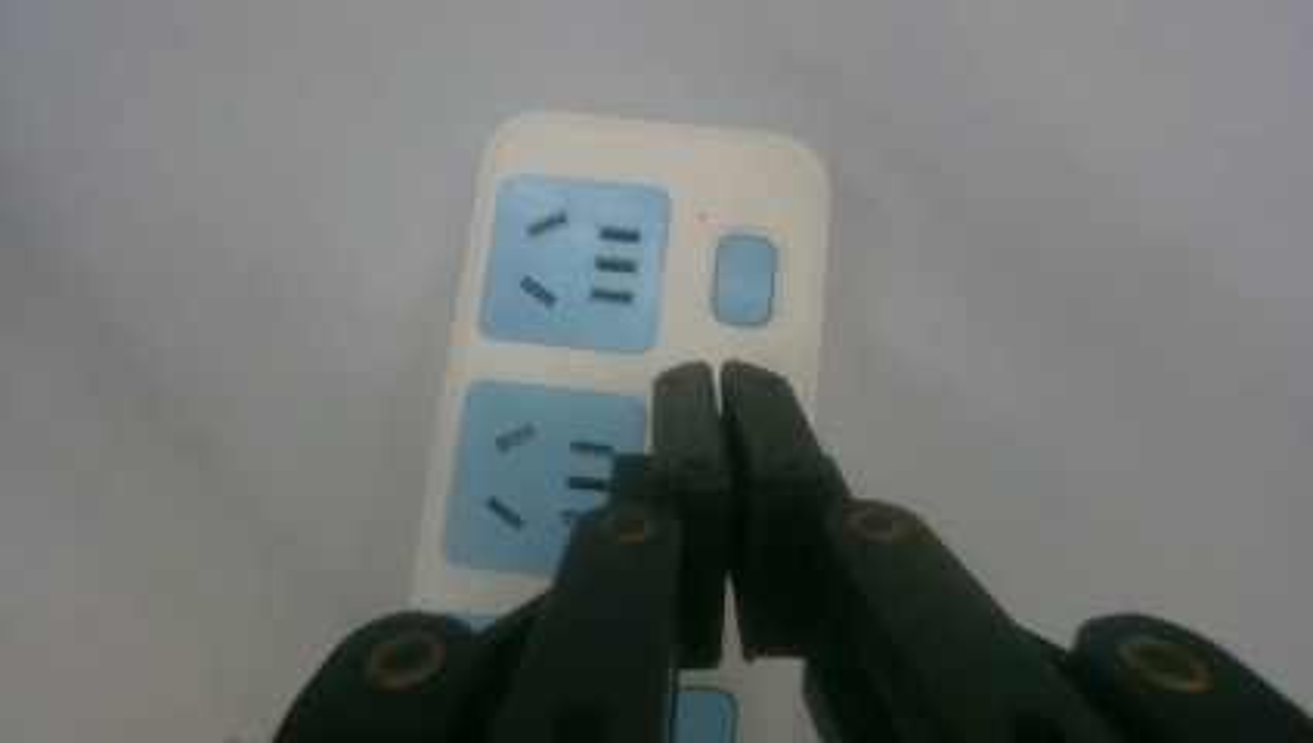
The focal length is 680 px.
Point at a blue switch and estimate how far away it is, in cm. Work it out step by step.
Pixel: (744, 258)
Edge pixels: (740, 327), (749, 237)
Size in the image = sqrt((749 - 740)^2 + (327 - 237)^2) = 90 px
Real size: about 1.8 cm
Depth = focal length * real size / size in the image = 680 * 1.8 / 90 = 13.6 cm
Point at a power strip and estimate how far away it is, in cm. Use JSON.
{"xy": [645, 258], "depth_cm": 13.1}
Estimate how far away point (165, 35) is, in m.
0.174
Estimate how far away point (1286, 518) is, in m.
0.151
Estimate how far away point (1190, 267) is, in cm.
16.1
